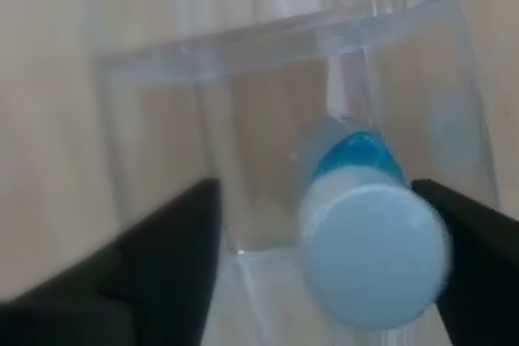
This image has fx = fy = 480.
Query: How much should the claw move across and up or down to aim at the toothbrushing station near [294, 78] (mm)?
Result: left 5 millimetres; up 10 millimetres
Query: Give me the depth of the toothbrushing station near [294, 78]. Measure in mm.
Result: 167 millimetres
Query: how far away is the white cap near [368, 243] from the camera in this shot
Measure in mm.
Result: 76 millimetres
